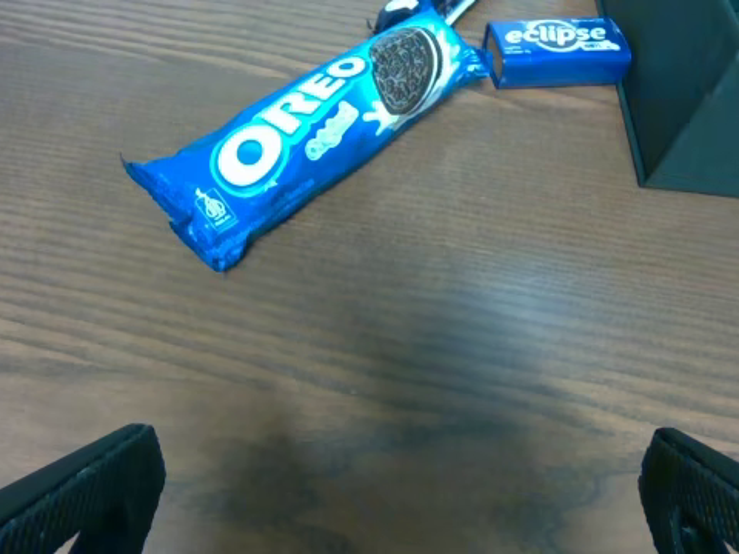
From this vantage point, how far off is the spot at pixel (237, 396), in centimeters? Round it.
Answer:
19 cm.
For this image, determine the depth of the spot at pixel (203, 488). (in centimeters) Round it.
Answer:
18 cm.
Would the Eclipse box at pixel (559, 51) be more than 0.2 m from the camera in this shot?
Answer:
Yes.
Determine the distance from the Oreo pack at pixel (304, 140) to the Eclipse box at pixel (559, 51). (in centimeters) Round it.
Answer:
16 cm.
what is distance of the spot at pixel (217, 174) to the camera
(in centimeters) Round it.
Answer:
20 cm.
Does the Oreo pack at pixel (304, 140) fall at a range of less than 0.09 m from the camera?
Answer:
No.
